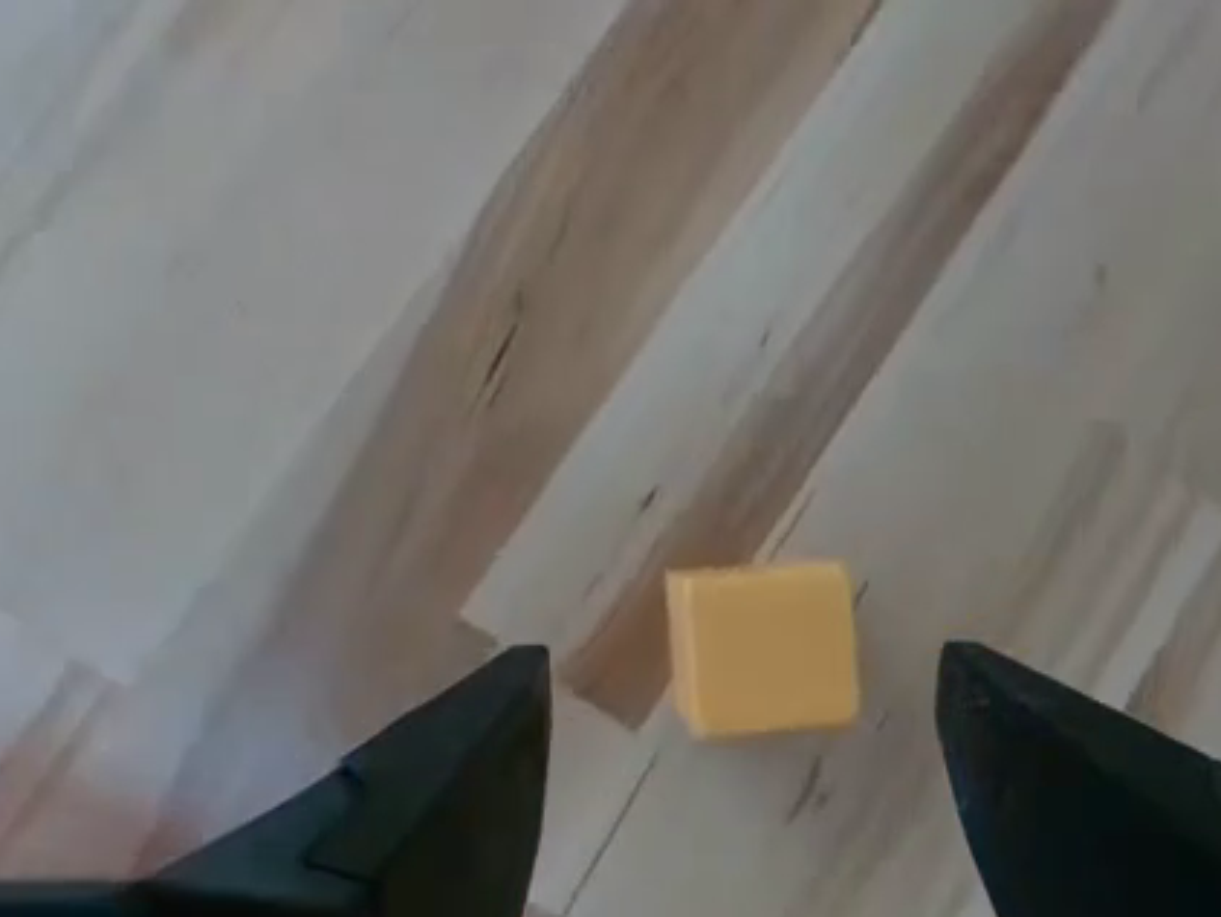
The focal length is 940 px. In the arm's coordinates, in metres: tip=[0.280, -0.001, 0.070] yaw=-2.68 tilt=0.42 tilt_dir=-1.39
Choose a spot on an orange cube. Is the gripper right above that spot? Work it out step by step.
Orange cube: at (759, 649)
Spot straight below the gripper: (689, 656)
Gap right in the picture ~ 0.013 m
Gap up in the picture ~ 0.000 m
Picture right, in the arm's axes = (cos(yaw), sin(yaw)) = (cos(-2.68), sin(-2.68)) = (-0.895, -0.445)
Picture up, in the arm's axes = (-sin(yaw), cos(yaw)) = (0.445, -0.895)
Move = gap right * picture right + gap up * picture up = 0.013 * (-0.895, -0.445) + 0.000 * (0.445, -0.895) = (-0.012, -0.006) m
Target = tip + move = (0.280, -0.001) + (-0.012, -0.006) = (0.268, -0.007) m
Distance to move = sqrt((-0.012)**2 + (-0.006)**2) = 0.013 m
Lined up (within 0.02 m)? 0.013 < 0.02, so yes
